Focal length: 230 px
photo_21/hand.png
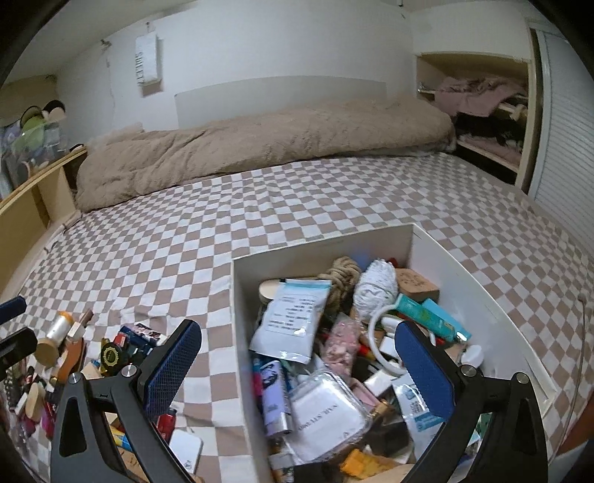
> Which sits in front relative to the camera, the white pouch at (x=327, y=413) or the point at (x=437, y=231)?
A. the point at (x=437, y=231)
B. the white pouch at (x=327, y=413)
B
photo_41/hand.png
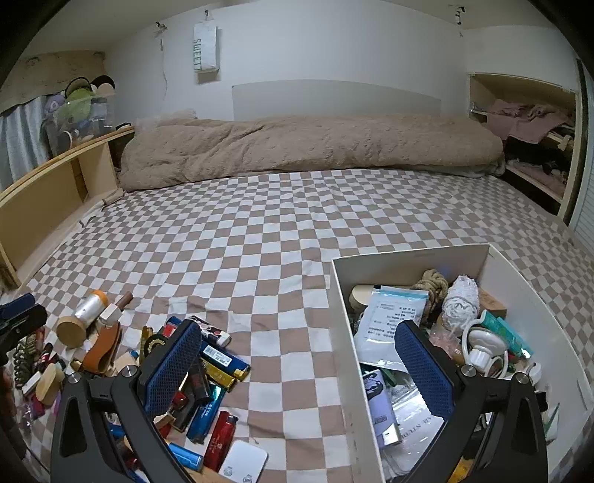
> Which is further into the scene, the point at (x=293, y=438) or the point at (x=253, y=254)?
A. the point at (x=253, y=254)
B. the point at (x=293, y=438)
A
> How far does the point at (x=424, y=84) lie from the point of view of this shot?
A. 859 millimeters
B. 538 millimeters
A
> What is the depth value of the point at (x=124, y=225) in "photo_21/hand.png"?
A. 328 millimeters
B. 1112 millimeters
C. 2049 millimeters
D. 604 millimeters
D
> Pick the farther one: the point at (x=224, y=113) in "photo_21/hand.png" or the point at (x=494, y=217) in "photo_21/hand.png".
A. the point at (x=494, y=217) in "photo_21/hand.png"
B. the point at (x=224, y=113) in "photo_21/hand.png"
B
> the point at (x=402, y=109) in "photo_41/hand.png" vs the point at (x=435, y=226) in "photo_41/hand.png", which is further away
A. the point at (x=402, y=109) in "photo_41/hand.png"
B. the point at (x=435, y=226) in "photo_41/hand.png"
A
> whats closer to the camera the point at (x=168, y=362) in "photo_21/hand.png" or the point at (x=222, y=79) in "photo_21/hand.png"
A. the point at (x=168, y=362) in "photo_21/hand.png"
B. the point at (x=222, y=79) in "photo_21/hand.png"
A
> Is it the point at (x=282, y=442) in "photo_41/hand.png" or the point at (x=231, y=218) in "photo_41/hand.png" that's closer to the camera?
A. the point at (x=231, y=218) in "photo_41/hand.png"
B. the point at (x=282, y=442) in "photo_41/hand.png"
B
